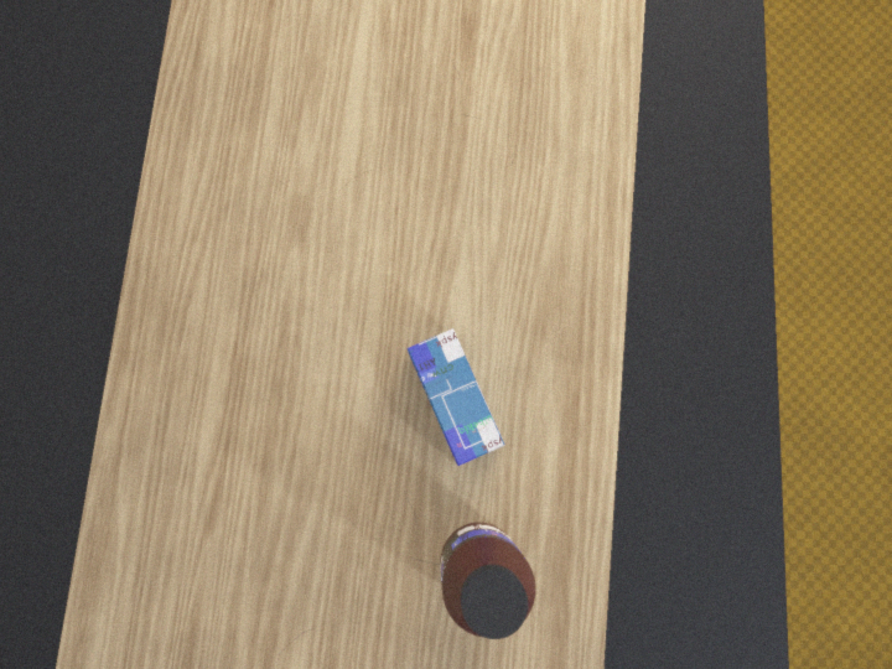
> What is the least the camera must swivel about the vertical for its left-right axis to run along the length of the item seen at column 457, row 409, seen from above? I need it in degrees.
66
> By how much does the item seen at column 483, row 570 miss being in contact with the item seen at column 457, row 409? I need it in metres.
0.036
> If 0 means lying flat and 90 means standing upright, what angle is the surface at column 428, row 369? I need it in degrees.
0
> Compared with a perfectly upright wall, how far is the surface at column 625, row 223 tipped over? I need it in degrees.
88
